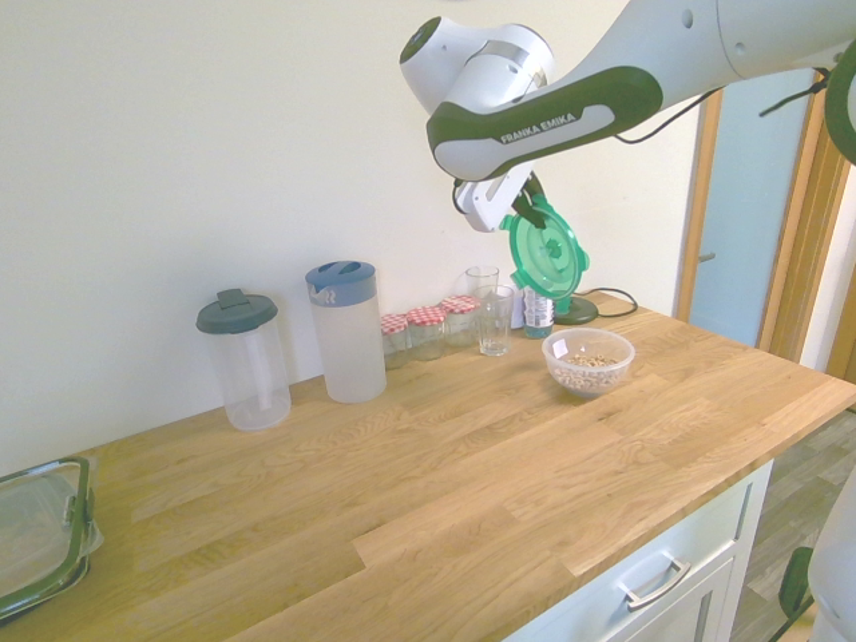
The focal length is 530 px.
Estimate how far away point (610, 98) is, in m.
0.43
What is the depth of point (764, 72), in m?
0.40
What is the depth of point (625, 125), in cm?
45.4
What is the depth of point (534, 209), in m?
0.81
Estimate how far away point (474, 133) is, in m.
0.53
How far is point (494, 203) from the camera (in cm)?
74.4
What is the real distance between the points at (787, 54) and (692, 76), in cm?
6.3
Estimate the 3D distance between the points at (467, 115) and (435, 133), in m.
0.04
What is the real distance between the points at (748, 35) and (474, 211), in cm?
39.2
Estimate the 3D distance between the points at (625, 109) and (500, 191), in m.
0.31
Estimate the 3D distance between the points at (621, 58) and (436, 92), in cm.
26.0
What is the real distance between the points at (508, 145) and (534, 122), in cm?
4.3
